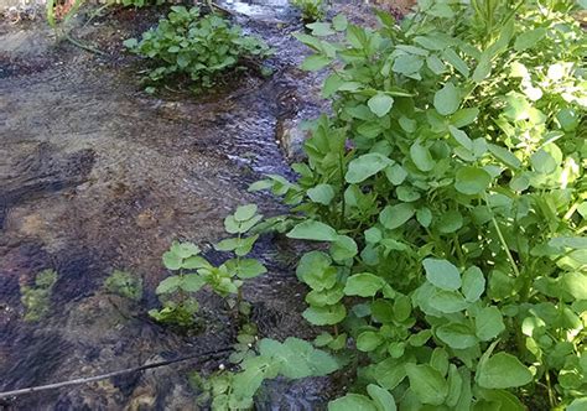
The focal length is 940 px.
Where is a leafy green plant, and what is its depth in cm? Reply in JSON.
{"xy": [196, 47], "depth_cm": 160.0}
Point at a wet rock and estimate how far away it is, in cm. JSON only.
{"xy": [291, 139], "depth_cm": 141.8}
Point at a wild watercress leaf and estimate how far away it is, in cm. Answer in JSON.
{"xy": [502, 372], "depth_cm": 88.2}
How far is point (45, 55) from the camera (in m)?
1.730
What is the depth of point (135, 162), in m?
1.356
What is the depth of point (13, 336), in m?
1.076
